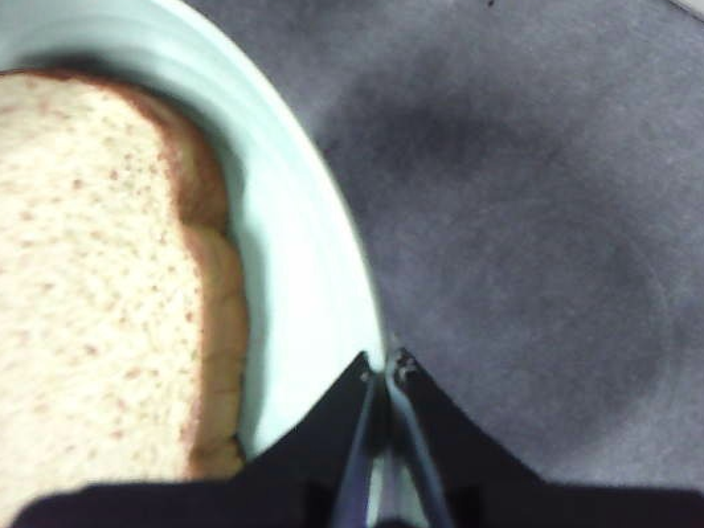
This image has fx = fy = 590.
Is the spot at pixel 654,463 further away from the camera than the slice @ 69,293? Yes.
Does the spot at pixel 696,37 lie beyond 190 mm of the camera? Yes.
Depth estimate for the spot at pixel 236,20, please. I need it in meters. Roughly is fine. 0.36
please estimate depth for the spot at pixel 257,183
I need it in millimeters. 166
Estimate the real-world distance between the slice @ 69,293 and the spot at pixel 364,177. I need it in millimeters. 164
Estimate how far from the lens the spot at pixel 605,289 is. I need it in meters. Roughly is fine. 0.25
